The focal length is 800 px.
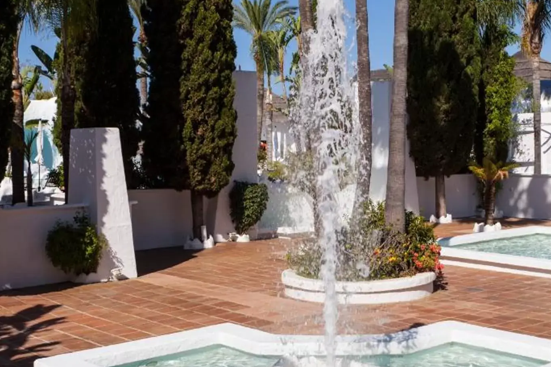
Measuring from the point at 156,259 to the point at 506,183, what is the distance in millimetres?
9684

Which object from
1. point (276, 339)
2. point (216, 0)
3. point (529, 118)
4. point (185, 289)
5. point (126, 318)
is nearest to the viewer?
point (276, 339)

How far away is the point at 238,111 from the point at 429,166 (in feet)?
15.1

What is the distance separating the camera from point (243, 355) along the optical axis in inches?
305

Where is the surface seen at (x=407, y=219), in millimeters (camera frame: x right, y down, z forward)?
(1984, 551, 11955)

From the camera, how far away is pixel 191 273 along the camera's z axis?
12740 millimetres

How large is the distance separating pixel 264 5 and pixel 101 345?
104 feet

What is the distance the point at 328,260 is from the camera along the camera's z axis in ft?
22.7

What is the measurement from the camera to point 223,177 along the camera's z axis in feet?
49.9

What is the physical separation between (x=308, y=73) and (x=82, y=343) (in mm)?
4263

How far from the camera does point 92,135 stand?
12.3 meters

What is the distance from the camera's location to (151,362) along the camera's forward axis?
25.0 ft

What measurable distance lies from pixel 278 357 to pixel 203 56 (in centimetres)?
855

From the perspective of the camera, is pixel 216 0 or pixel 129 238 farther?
pixel 216 0

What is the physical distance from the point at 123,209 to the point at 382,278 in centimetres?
425

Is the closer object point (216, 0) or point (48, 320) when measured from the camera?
point (48, 320)

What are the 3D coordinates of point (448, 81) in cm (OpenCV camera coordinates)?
(382, -227, 1733)

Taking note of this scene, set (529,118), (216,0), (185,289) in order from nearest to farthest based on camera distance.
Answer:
(185,289) → (216,0) → (529,118)

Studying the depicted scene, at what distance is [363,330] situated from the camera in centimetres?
866

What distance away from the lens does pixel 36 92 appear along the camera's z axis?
45.7 m

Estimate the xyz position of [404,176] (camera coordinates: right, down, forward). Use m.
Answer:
(2.17, -0.11, 13.28)

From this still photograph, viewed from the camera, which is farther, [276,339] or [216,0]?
[216,0]

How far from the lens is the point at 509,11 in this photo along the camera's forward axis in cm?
2185
